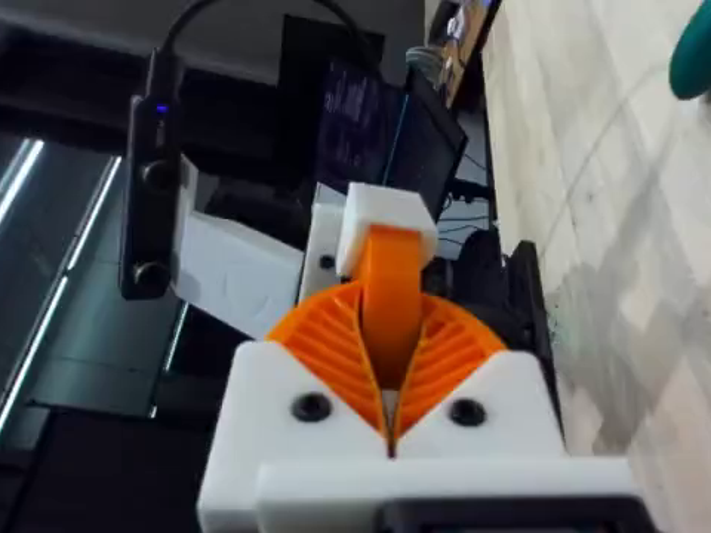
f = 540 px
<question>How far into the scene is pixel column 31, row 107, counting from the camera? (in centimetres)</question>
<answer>299.7 cm</answer>
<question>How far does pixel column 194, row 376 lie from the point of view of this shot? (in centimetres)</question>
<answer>354.3 cm</answer>
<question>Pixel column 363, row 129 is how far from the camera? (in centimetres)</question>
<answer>117.3 cm</answer>
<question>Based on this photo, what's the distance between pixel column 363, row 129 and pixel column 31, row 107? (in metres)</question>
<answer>2.606 m</answer>
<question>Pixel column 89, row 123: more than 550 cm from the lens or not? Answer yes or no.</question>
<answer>No</answer>
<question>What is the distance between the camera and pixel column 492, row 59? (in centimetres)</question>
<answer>73.0 cm</answer>
